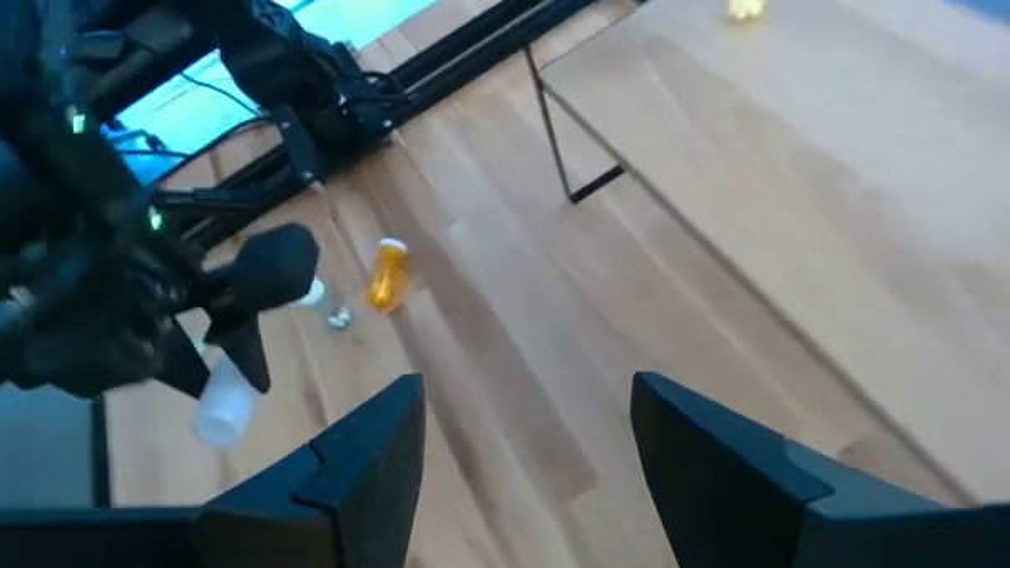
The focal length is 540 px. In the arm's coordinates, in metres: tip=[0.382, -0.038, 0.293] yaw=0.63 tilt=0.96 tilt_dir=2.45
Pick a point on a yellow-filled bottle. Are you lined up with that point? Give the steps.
Yellow-filled bottle: pixel (387, 284)
Going straight down, the gripper lands at: (654, 559)
Error right in the picture: about -0.204 m
Error up in the picture: about 0.240 m
Picture right, in the arm's axes = (cos(yaw), sin(yaw)) = (cos(0.63), sin(0.63)) = (0.808, 0.589)
Picture up, in the arm's axes = (-sin(yaw), cos(yaw)) = (-0.589, 0.808)
Move = error right * picture right + error up * picture up = -0.204 * (0.808, 0.589) + 0.240 * (-0.589, 0.808) = (-0.306, 0.074) m
Goal = tip + move = (0.382, -0.038) + (-0.306, 0.074) = (0.076, 0.036) m
Length of the move = sqrt((-0.306)^2 + 0.074^2) = 0.315 m
Lined up (within 0.02 m)? 0.315 >= 0.02, so no
